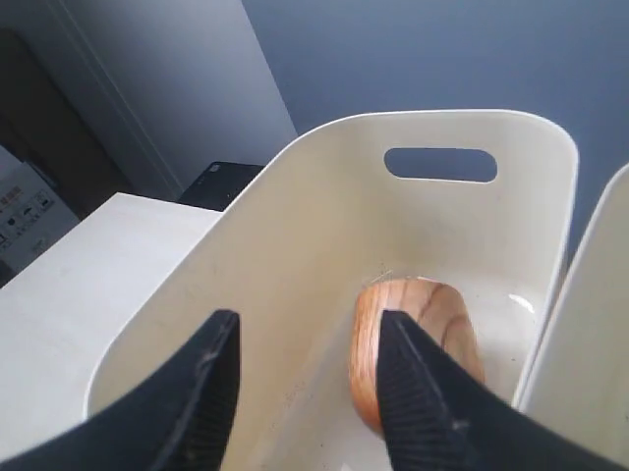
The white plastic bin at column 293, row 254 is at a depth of 33.7 centimeters.
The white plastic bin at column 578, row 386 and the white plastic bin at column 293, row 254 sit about 19.0 centimeters from each other.
